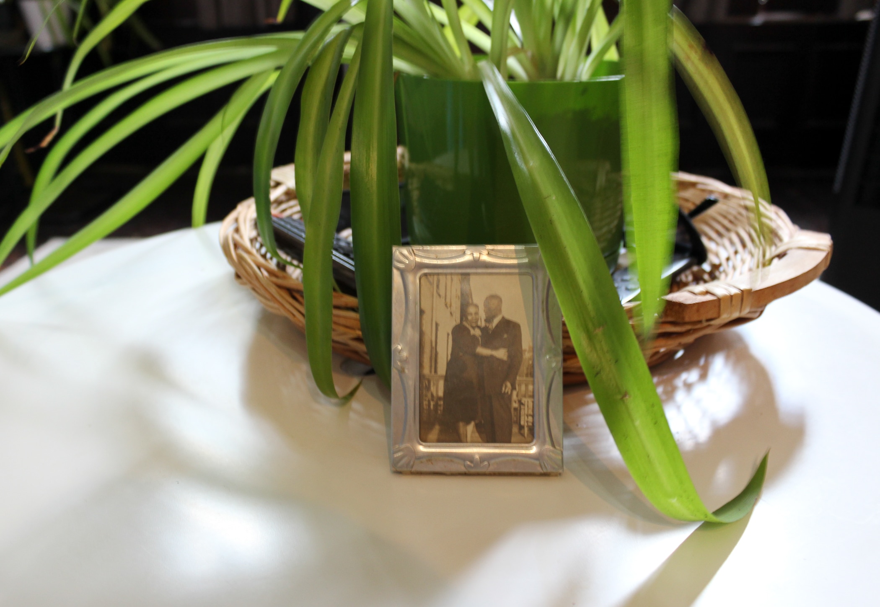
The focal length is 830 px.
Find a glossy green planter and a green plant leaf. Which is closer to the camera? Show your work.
Glossy green planter: at (480, 164), depth ≈ 48.6 cm
Green plant leaf: at (599, 320), depth ≈ 36.7 cm
Depths: 36.7 < 48.6
Closer: green plant leaf
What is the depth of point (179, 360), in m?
0.55
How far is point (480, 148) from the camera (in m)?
0.48
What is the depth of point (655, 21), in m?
0.35
